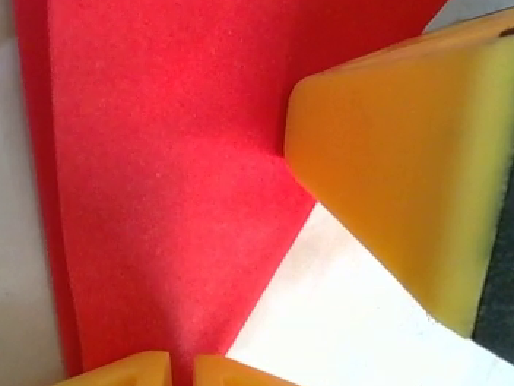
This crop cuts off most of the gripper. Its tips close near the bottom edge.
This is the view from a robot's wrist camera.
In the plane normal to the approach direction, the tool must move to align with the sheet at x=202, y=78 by 0.003m right and 0.047m up.
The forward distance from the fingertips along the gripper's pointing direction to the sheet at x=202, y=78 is 0.012m.
